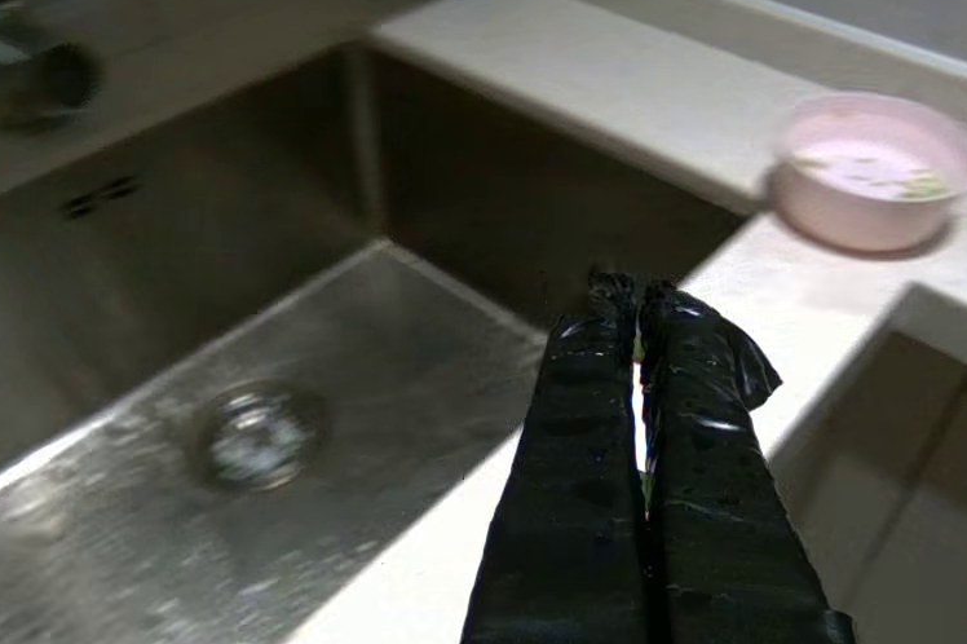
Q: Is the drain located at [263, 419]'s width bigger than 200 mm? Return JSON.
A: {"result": false}
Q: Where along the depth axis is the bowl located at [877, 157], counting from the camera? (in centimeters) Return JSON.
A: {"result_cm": 54.0}
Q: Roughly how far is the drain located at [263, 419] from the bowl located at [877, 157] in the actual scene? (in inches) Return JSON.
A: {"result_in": 19.6}
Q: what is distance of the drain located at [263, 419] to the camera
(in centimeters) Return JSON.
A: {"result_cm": 68.6}
